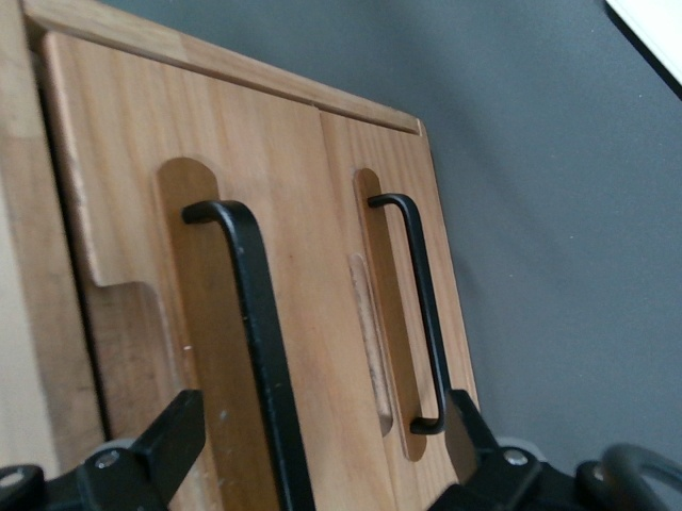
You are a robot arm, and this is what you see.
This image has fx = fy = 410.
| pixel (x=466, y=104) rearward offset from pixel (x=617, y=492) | 280 mm |
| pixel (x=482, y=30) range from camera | 347 mm |
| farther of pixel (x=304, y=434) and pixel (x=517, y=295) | pixel (x=517, y=295) |
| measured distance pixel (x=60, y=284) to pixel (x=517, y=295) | 334 mm |
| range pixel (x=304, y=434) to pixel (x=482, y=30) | 345 mm |
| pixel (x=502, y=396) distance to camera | 380 mm |
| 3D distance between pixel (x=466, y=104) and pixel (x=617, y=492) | 338 mm |
